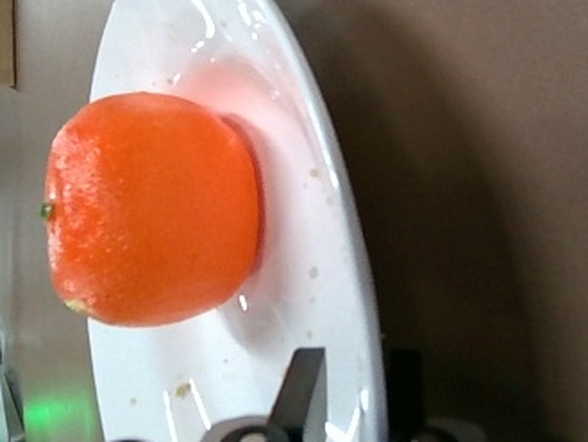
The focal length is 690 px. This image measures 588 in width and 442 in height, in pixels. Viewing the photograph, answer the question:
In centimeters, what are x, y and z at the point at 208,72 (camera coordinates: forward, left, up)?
(22.5, 2.7, 4.8)

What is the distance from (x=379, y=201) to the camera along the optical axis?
0.179 m

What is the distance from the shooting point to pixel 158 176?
0.198 metres

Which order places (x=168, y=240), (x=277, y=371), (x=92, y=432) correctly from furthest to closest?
1. (x=92, y=432)
2. (x=277, y=371)
3. (x=168, y=240)

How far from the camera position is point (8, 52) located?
26.76 inches

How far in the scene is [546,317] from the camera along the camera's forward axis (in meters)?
0.134

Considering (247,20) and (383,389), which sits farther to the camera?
(247,20)

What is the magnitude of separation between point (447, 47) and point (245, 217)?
86mm

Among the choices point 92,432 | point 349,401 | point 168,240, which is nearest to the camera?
point 349,401

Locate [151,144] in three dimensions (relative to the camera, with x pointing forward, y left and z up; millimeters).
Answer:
(200, 39, 22)

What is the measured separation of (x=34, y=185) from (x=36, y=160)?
27 millimetres

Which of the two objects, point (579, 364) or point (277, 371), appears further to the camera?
point (277, 371)

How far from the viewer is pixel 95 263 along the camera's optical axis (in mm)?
200

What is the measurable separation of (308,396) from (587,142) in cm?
7.4

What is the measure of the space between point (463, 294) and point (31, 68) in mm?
547

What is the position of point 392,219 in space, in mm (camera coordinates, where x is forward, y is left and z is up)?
(175, -25, 1)

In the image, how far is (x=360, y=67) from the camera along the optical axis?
7.09 inches

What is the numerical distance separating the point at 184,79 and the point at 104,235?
0.066m

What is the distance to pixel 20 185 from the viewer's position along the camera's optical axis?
2.309 feet

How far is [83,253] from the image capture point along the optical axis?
200 mm

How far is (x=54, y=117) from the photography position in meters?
0.537

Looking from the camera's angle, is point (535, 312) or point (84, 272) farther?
point (84, 272)

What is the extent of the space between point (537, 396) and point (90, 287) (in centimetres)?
12.4
